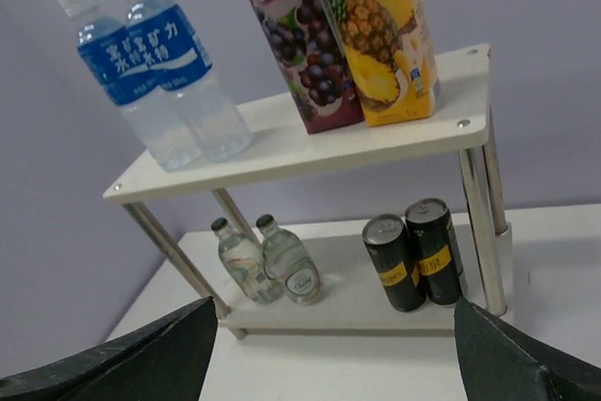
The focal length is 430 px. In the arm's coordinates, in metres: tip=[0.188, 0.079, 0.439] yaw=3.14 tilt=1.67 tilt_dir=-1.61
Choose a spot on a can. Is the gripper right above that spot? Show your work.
Can: pixel (386, 237)
Going straight down, the gripper lands: below the image
Offset right in the image: about -0.031 m
Offset up in the image: about 0.300 m
Image right, in the arm's axes = (cos(yaw), sin(yaw)) = (cos(3.14), sin(3.14)) = (-1.000, 0.002)
Image up, in the arm's axes = (-sin(yaw), cos(yaw)) = (-0.002, -1.000)
Move = offset right * image right + offset up * image up = -0.031 * (-1.000, 0.002) + 0.300 * (-0.002, -1.000) = (0.030, -0.300) m
Goal = tip + move = (0.188, 0.079) + (0.030, -0.300) = (0.218, -0.221) m
Distance to move = sqrt(0.030^2 + (-0.300)^2) = 0.301 m
Lined up (within 0.02 m)? 0.301 >= 0.02, so no
